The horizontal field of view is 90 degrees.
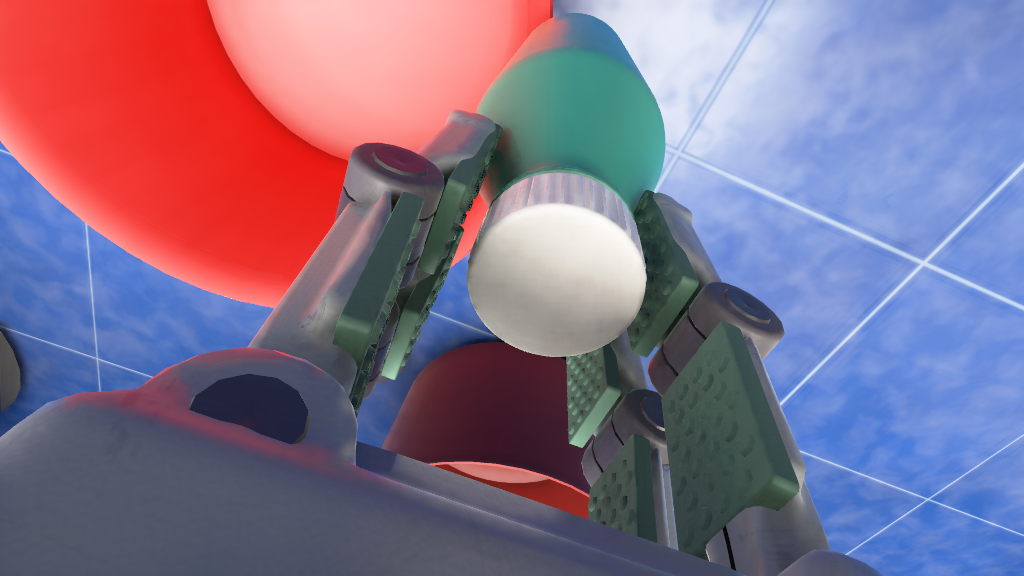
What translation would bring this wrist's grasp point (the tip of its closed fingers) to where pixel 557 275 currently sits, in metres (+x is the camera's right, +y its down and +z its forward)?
(0.003, 0.003, -0.040)

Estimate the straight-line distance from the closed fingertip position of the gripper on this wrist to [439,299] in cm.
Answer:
56.4

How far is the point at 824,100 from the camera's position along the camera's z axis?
508 mm

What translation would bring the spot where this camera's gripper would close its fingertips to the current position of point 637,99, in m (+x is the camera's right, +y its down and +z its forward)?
(0.028, -0.045, 0.007)

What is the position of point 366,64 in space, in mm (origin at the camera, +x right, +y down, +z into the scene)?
(-149, -228, 525)

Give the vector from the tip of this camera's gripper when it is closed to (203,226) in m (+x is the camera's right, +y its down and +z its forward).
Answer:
(-0.254, -0.045, 0.285)

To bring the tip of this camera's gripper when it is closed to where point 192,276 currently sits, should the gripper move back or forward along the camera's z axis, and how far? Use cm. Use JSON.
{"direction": "forward", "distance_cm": 25.7}

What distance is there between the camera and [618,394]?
4.37 inches

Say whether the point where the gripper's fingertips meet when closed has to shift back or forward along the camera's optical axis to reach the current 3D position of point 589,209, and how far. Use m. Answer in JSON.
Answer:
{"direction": "back", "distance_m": 0.046}

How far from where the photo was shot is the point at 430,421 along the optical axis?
22.91 inches

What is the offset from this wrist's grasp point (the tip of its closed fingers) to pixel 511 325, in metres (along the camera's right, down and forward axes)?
(-0.005, 0.012, -0.033)

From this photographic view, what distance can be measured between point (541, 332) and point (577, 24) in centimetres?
15.5

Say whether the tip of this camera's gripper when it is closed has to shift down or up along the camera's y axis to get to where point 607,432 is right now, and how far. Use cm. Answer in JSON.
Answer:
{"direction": "down", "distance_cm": 3.6}

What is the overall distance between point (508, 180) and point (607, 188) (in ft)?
0.10

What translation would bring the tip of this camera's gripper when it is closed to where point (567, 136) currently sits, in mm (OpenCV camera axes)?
(7, -29, -13)

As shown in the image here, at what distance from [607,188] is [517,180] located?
1.7 cm

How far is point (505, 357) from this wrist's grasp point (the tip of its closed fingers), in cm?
54.2

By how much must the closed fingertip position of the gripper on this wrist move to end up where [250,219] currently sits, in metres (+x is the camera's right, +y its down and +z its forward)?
(-0.231, -0.054, 0.315)

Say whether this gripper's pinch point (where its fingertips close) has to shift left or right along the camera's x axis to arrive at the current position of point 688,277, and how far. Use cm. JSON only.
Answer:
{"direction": "right", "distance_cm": 2.8}

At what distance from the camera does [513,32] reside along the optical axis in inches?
19.42
